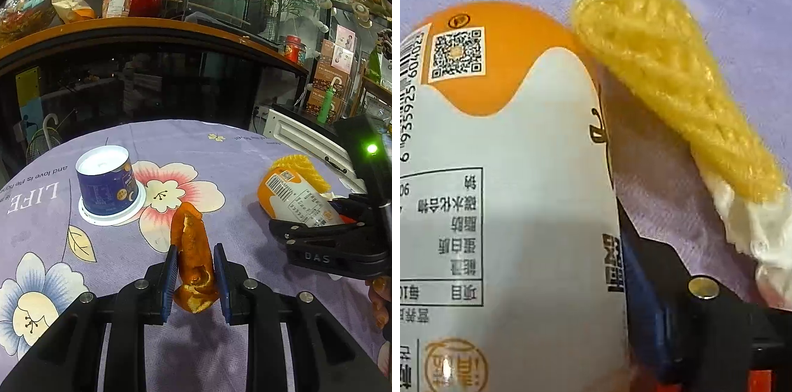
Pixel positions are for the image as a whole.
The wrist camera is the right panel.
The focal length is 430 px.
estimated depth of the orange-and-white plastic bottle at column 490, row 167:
0.08 m.
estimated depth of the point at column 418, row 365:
0.07 m.
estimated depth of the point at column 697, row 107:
0.10 m.
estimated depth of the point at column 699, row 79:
0.10 m.
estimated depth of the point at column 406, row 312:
0.07 m.
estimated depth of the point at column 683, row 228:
0.15 m.
